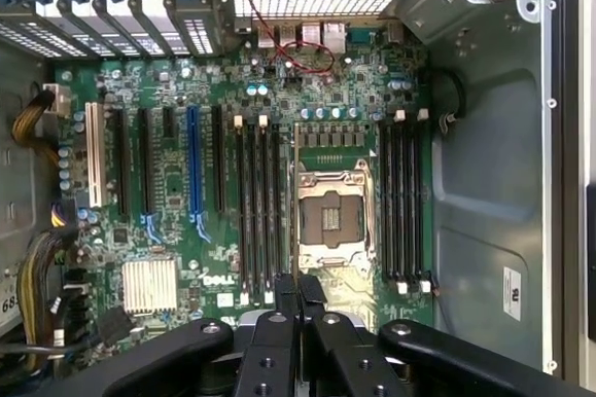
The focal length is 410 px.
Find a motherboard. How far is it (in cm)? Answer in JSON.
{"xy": [215, 175], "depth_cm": 34.1}
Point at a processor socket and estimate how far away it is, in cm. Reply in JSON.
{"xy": [336, 199], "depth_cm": 35.3}
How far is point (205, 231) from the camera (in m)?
0.351
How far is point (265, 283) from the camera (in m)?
0.351
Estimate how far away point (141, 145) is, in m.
0.343
